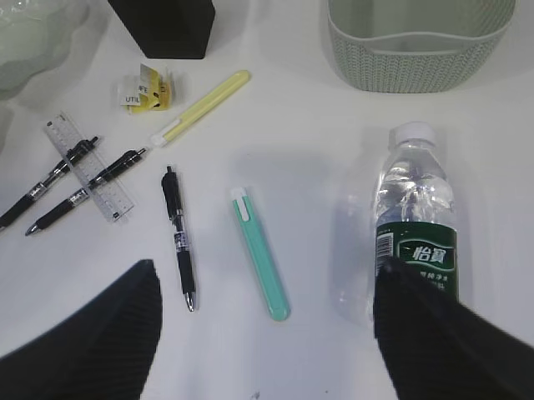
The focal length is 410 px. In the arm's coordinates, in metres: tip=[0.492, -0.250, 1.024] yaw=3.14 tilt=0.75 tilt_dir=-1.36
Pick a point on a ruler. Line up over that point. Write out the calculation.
Ruler: pixel (91, 167)
Spot straight below the gripper: (313, 296)
Gap right in the picture ≈ -0.233 m
Gap up in the picture ≈ 0.139 m
Picture right, in the arm's axes = (cos(yaw), sin(yaw)) = (cos(3.14), sin(3.14)) = (-1.000, 0.002)
Picture up, in the arm's axes = (-sin(yaw), cos(yaw)) = (-0.002, -1.000)
Move = gap right × picture right + gap up × picture up = -0.233 × (-1.000, 0.002) + 0.139 × (-0.002, -1.000) = (0.233, -0.139) m
Target = tip + move = (0.492, -0.250) + (0.233, -0.139) = (0.725, -0.389) m
Length of the move = √(0.233² + (-0.139)²) = 0.271 m
Already lined up (within 0.02 m)? 0.271 ≥ 0.02, so no
